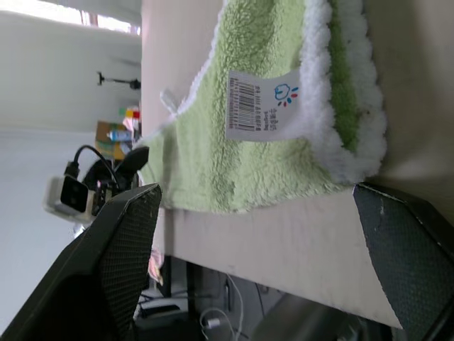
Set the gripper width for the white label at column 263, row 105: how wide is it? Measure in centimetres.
I'd estimate 3.0 centimetres.
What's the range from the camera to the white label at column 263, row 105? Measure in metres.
Around 0.112 metres.
